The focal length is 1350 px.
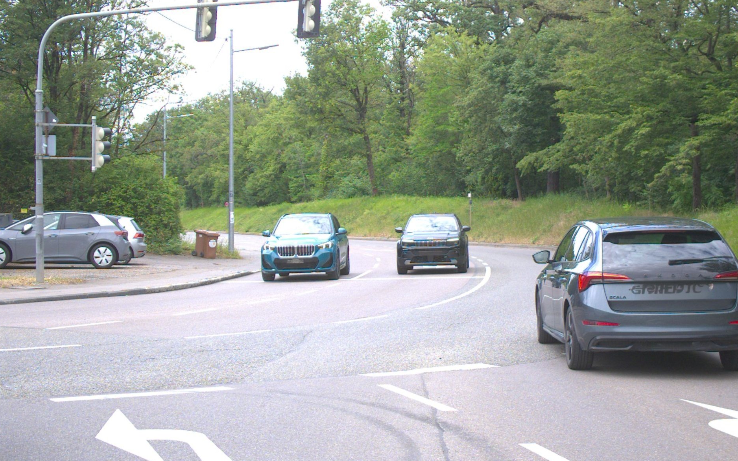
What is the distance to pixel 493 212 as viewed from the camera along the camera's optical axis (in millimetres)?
70314

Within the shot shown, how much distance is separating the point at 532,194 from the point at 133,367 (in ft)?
207

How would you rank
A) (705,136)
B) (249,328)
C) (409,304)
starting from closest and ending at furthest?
1. (249,328)
2. (409,304)
3. (705,136)

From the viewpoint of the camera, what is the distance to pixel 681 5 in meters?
45.5

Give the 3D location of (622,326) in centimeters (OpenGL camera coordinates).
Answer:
(221, -83, -1175)

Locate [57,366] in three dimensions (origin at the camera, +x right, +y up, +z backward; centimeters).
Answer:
(-299, -130, -1292)

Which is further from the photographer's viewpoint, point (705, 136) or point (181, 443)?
point (705, 136)

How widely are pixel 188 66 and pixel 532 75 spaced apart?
23302 mm

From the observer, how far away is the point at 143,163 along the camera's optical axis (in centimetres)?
4679

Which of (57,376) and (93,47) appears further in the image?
(93,47)

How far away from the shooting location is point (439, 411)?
10.1 m

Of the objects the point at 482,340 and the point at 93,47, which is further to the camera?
the point at 93,47

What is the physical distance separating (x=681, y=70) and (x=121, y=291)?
79.3 feet

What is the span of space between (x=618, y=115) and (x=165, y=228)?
1656 cm

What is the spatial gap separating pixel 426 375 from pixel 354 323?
250 inches

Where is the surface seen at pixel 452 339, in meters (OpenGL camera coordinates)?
(1.00, -1.30, -16.23)

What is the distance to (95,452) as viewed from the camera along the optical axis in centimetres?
825

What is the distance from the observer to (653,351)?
11.8 meters

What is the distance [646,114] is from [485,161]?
3176 centimetres

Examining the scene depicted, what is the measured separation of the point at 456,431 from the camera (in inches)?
360

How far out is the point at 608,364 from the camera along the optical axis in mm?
12269

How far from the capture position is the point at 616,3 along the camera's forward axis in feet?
157

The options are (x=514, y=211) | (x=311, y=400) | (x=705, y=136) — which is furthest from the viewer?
(x=514, y=211)
